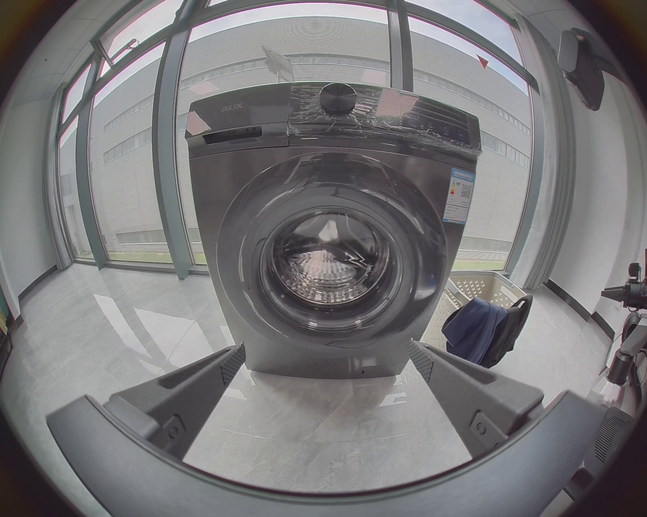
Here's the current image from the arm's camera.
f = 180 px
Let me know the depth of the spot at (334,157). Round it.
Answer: 0.27 metres
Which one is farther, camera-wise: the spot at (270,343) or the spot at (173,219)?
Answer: the spot at (173,219)
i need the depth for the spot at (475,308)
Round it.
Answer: 0.42 metres
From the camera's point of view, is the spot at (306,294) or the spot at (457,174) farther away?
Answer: the spot at (306,294)
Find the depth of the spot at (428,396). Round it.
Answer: 0.48 metres
